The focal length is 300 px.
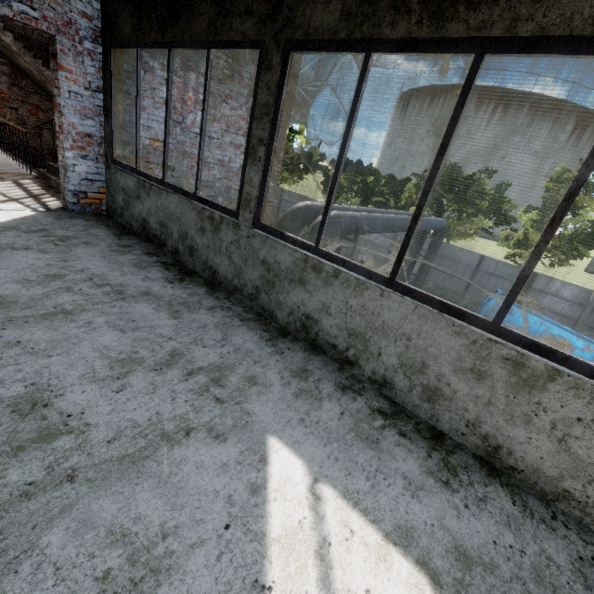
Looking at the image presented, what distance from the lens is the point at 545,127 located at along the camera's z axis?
64.5 meters

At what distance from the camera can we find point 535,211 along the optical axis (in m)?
21.1

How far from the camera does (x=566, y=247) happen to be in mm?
19625

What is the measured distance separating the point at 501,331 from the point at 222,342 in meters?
2.03

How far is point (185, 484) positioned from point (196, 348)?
109cm

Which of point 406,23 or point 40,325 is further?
point 40,325

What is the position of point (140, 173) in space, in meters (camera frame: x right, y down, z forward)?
(-2.16, -1.71, 4.11)

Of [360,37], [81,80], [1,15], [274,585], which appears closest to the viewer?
[274,585]

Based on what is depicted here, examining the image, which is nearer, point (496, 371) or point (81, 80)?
point (496, 371)

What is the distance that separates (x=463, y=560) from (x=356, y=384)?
3.89ft

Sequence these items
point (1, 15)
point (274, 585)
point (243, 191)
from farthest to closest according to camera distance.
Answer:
point (1, 15)
point (243, 191)
point (274, 585)

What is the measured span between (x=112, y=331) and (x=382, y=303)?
6.90 feet

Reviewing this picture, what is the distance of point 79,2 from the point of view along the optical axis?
12.3 feet

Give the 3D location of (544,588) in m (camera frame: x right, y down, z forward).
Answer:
(1.15, 1.36, 1.39)

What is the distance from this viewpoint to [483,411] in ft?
6.49

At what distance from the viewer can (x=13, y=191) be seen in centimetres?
484

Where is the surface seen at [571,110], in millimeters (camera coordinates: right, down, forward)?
(58436, -39650, 63281)

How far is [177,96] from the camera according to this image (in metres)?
5.09

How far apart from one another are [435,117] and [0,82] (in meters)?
85.3

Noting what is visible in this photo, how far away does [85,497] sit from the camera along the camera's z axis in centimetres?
129

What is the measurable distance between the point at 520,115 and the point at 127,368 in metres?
89.0

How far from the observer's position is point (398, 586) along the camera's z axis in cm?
126

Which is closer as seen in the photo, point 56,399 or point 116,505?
point 116,505
